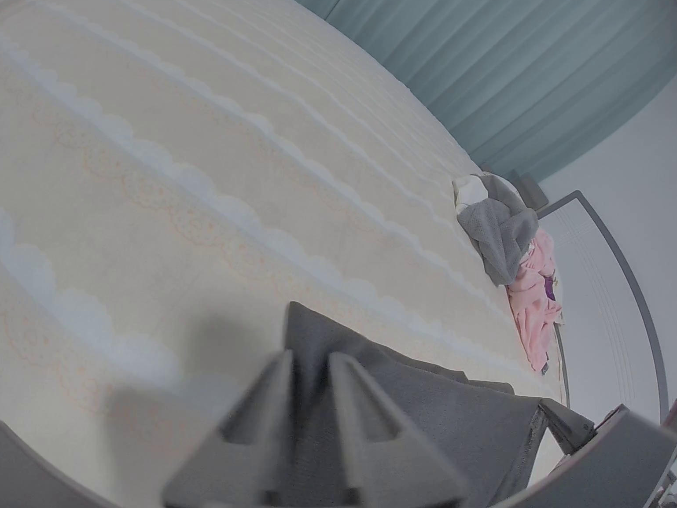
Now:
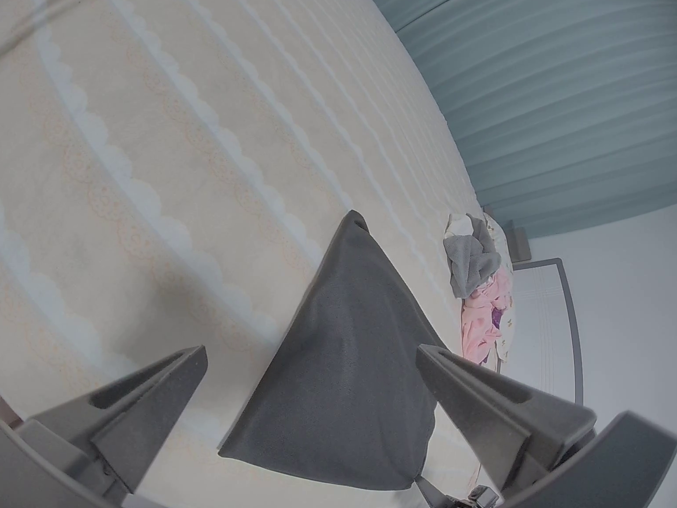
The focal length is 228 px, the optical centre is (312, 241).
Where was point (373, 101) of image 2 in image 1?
[292, 65]
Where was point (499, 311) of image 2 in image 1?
[550, 278]
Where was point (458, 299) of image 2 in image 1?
[501, 287]
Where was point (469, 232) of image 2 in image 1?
[484, 195]
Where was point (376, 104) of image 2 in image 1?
[297, 68]
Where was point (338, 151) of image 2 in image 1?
[212, 131]
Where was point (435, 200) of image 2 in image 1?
[427, 168]
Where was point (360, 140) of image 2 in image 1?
[267, 108]
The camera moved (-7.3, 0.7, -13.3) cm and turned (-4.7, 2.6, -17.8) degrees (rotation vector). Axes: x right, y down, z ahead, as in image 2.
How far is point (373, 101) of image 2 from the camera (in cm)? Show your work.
Match in image 1: (292, 65)
Lens distortion: too large to triangulate
Depth by eye ≈ 36.0 cm
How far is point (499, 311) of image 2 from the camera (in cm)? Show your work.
Match in image 1: (550, 278)
Lens distortion: too large to triangulate
Depth by eye ≈ 53.7 cm
